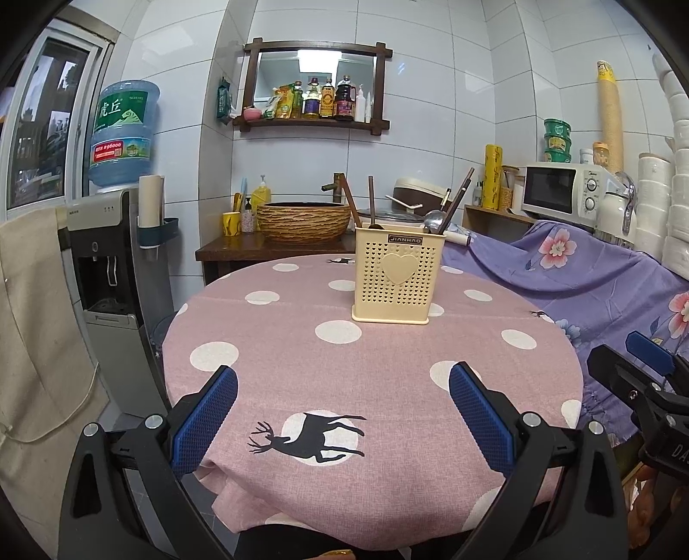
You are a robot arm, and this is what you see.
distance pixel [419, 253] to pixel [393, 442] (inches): 10.8
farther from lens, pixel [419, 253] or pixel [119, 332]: pixel [119, 332]
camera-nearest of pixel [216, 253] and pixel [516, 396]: pixel [516, 396]
